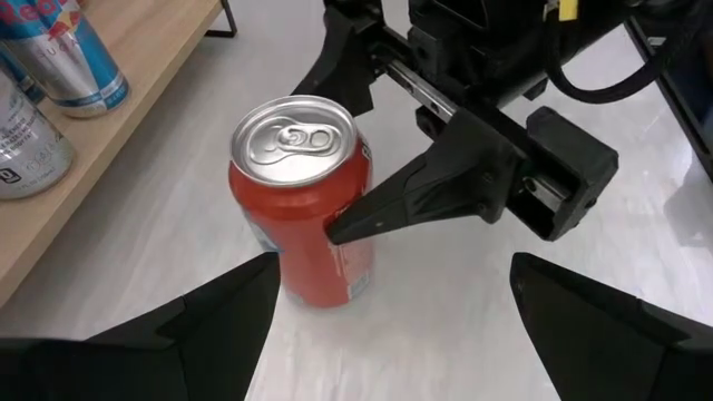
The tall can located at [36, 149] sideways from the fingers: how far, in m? 0.206 m left
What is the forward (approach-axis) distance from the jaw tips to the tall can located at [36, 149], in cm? 11.7 cm
